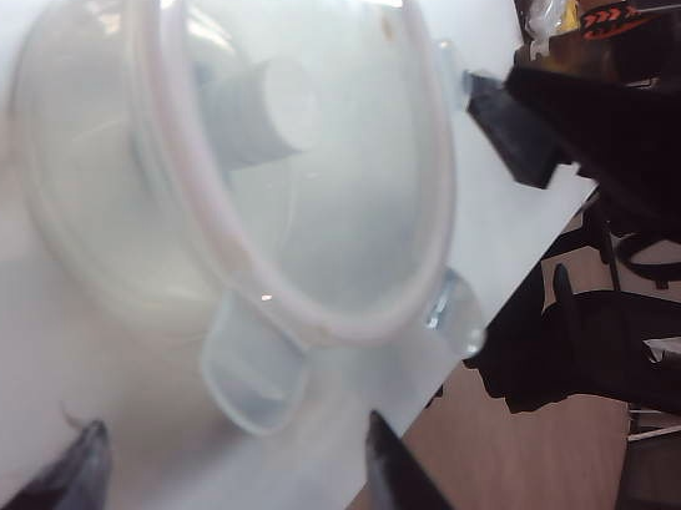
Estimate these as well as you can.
In 3D, how far are the fingertips from the lid in inches? No need to be exact. Format: JSON Answer: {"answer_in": 4}
